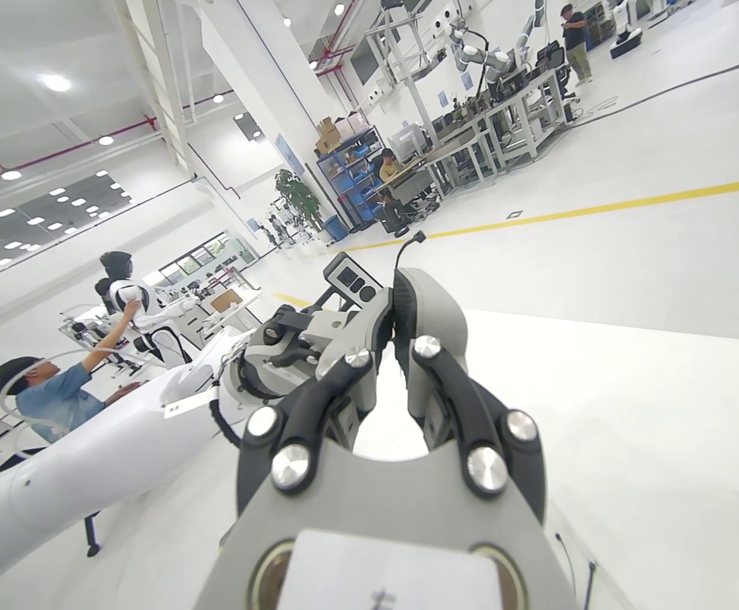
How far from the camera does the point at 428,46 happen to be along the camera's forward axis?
3634 mm

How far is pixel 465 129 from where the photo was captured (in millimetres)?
3498

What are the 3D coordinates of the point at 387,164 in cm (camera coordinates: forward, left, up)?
(413.2, 6.2, 194.4)

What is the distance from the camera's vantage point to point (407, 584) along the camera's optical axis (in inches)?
1.67

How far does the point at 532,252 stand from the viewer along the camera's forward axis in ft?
6.026

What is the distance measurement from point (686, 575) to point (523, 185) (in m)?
3.225

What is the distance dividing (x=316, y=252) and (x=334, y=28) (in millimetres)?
4853

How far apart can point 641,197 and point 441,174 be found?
8.991ft

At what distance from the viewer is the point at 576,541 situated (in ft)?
0.808

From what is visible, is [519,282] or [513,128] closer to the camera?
[519,282]

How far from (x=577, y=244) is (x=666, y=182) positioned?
690 mm

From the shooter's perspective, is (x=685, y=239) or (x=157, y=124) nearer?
(x=685, y=239)

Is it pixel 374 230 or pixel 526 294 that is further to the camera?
pixel 374 230

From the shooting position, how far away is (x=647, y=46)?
4.137 m

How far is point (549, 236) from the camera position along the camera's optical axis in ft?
6.167

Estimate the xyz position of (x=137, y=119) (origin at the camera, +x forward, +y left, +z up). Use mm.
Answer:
(5306, 5250, 3419)

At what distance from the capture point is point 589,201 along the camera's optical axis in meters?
1.939

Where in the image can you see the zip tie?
[419, 237]
